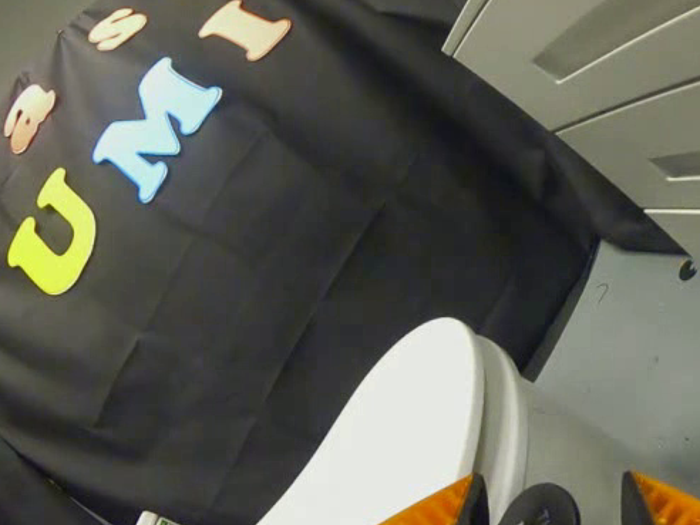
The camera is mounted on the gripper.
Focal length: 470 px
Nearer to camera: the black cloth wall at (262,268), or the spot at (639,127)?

the spot at (639,127)

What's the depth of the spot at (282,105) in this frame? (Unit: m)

1.152 meters

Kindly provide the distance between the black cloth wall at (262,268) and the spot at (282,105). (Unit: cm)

46.2 centimeters

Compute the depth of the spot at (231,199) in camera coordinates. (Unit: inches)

44.6 inches

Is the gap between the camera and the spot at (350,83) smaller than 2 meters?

yes

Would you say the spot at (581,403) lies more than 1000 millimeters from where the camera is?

no

